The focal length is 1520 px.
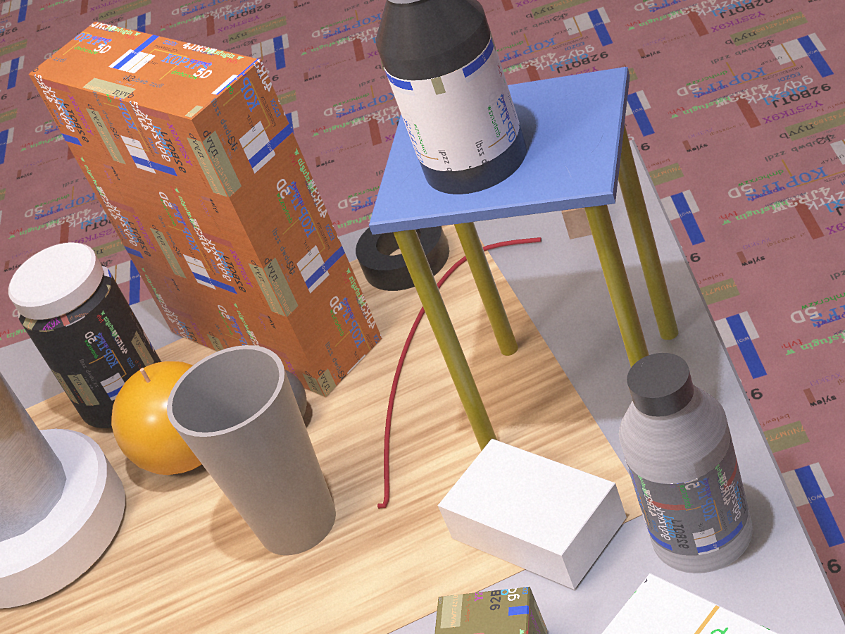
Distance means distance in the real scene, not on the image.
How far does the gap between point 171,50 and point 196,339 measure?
0.229 m

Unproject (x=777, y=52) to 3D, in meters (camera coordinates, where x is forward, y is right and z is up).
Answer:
(2.281, 0.533, 0.397)

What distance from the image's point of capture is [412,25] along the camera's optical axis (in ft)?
2.324

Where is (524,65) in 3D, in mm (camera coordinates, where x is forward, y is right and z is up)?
(2461, 166, 406)

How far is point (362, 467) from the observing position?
2.996 ft

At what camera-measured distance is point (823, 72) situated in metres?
2.211

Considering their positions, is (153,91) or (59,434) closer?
(153,91)

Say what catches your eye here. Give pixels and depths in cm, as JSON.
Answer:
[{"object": "box", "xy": [210, 197], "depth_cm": 87.9}]

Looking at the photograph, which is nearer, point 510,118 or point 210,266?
point 510,118

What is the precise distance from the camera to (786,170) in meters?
2.076

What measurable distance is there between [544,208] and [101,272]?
33.9 cm

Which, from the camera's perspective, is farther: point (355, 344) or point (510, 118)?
point (355, 344)

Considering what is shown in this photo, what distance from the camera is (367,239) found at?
1.047 meters

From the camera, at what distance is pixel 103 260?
241.1 centimetres

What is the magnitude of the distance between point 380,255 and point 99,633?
314 millimetres

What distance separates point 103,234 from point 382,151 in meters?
0.476

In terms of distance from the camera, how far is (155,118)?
2.806ft

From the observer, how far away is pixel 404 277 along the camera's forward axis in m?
1.019
